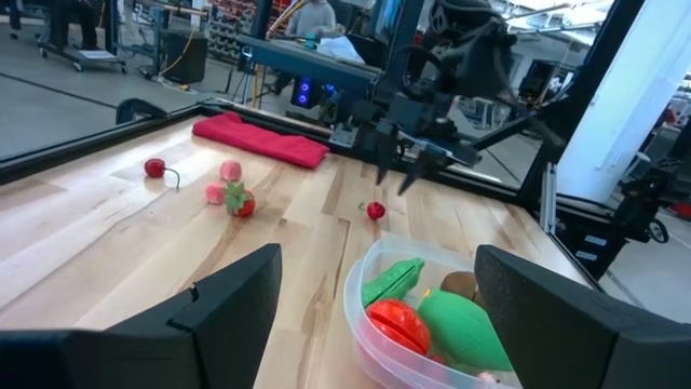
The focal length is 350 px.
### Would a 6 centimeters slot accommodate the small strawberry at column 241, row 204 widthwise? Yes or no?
Yes.

